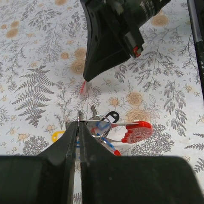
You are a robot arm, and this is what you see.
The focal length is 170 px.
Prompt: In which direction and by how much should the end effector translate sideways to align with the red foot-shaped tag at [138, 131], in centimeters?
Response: 6.5 cm right

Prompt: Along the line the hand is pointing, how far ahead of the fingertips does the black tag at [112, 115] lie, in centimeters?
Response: approximately 9.5 cm

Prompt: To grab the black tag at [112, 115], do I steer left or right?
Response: right

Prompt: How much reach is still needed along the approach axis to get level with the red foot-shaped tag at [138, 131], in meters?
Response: approximately 0.010 m

